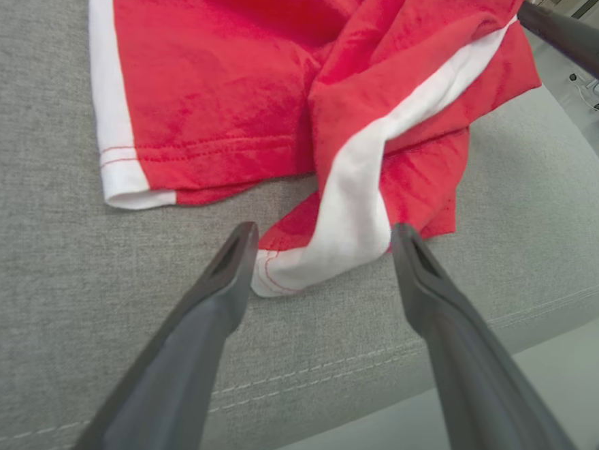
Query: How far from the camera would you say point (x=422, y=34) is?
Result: 14.2 centimeters
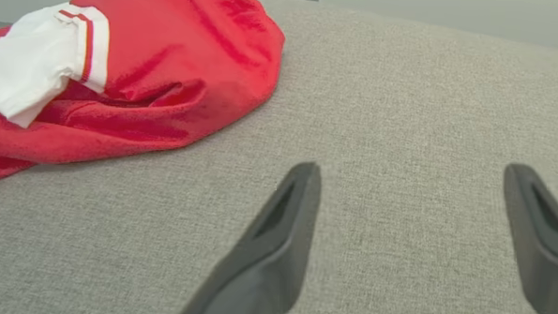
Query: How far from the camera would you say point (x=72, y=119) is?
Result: 28.3 centimeters
